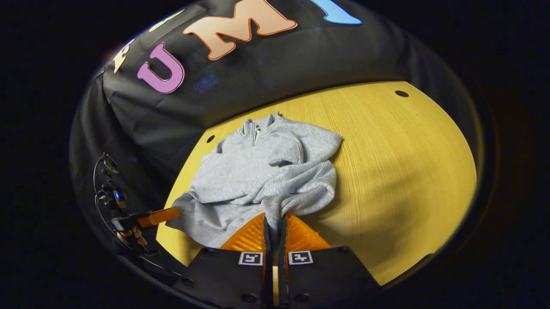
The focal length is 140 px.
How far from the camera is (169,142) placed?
0.619 metres

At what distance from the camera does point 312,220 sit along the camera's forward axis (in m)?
0.214

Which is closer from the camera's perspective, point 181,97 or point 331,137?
point 331,137

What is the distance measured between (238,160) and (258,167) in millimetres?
81

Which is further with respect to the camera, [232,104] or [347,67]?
[232,104]

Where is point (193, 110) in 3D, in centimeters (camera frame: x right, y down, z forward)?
(-39.1, -25.5, 54.0)

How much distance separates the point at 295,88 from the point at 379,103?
1.015ft

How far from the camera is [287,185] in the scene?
22.0 centimetres

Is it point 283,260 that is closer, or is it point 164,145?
point 283,260

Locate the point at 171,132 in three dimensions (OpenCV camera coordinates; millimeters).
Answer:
(-563, -156, 577)

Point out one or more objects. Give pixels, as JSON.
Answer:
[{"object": "garment", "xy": [266, 171]}]

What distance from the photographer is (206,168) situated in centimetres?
41.2

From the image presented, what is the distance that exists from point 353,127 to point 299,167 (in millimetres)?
205

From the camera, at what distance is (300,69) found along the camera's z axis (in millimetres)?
385

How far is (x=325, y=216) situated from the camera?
0.209m

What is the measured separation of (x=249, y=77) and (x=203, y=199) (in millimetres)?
481

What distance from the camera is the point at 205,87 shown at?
442 millimetres

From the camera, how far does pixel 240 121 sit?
608 millimetres
